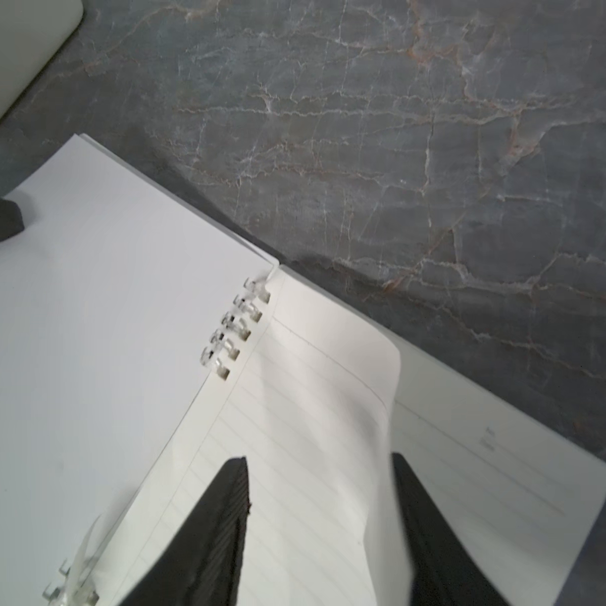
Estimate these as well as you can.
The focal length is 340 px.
If the gripper must move toward the thin white page @ (x=20, y=373), should it shift left or right in the camera image?
(A) right (B) left
B
If you covered the right half of this photo with your hand, would most of the notebook @ (x=60, y=380) still be visible?
(A) no (B) yes
B
